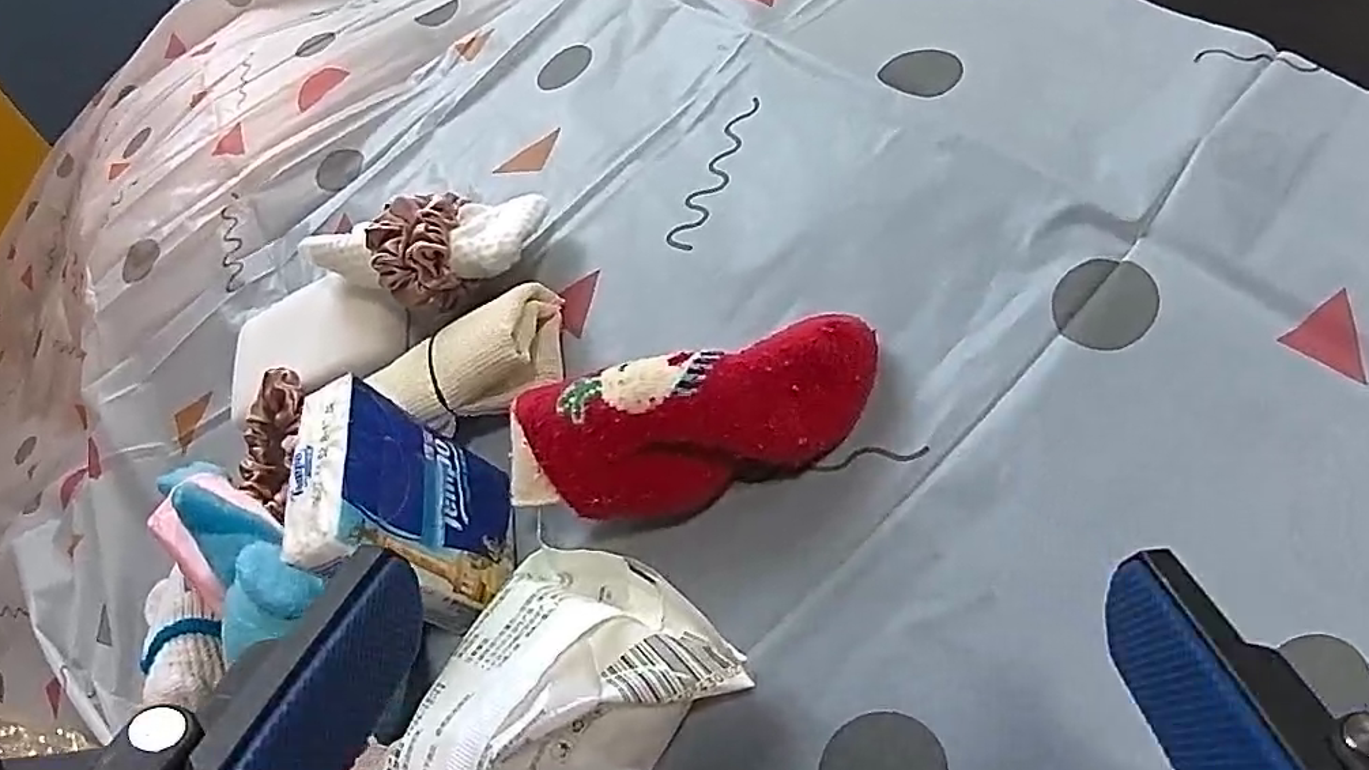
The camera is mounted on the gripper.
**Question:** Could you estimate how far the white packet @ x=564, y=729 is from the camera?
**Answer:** 17.0 cm

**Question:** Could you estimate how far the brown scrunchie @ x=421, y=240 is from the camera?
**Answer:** 28.5 cm

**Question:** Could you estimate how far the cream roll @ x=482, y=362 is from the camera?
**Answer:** 26.1 cm

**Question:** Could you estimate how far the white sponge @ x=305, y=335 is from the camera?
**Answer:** 32.6 cm

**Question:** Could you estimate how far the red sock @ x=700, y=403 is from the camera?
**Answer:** 21.3 cm

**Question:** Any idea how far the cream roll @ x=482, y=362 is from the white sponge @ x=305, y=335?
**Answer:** 12.6 cm

